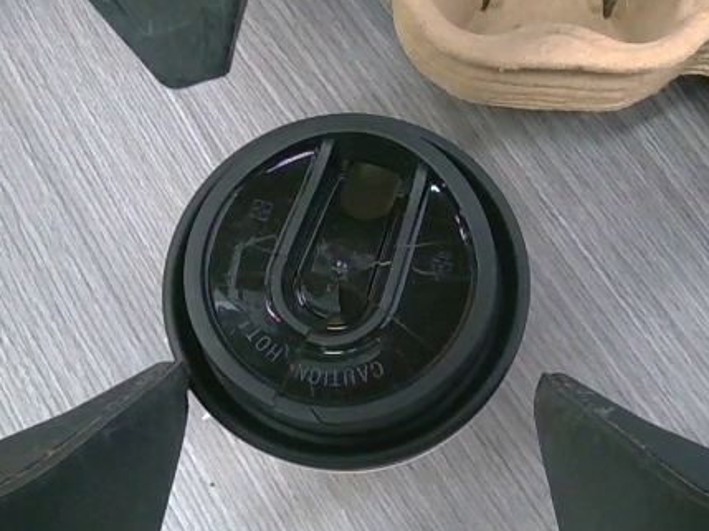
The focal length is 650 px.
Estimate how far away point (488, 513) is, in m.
0.238
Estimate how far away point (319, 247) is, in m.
0.149
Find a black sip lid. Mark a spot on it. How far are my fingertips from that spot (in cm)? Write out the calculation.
Where the fingertips would meet: pixel (357, 388), depth ≈ 14.9 cm
Black sip lid: pixel (346, 270), depth ≈ 14.7 cm
Forward = object depth − fingertip depth = 14.7 − 14.9 = -0.2 cm
Right of the fingertips ≈ -0.2 cm
Down from the fingertips ≈ -2.7 cm
Distance = √(forward² + right² + down²) = √((-0.2)² + (-0.2)² + (-2.7)²) = 2.7 cm
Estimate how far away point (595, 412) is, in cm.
11.4
